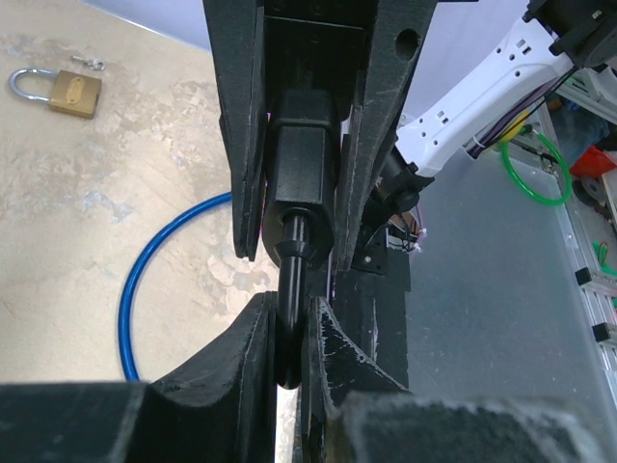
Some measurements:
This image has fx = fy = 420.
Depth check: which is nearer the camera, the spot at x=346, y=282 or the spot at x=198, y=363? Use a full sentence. In the depth comparison of the spot at x=346, y=282 and the spot at x=198, y=363, the closer one is the spot at x=198, y=363.
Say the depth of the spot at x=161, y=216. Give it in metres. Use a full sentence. The distance between the lens and the spot at x=161, y=216 is 0.523 metres.
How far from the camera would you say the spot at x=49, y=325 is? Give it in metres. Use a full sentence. Looking through the camera, the spot at x=49, y=325 is about 0.414 metres away.
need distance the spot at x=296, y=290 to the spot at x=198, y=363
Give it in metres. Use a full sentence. The 3D distance between the spot at x=296, y=290 and the spot at x=198, y=363 comes to 0.047 metres.
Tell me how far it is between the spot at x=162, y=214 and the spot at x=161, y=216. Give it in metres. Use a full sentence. A straight line from the spot at x=162, y=214 to the spot at x=161, y=216 would be 0.003 metres long.
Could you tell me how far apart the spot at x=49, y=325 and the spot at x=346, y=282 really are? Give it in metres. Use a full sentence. In the real scene, the spot at x=49, y=325 and the spot at x=346, y=282 are separated by 0.352 metres, point to point.
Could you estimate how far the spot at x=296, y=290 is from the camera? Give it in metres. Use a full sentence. The spot at x=296, y=290 has a depth from the camera of 0.127 metres.
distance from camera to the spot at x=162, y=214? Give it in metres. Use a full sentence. The distance between the lens and the spot at x=162, y=214 is 0.525 metres.
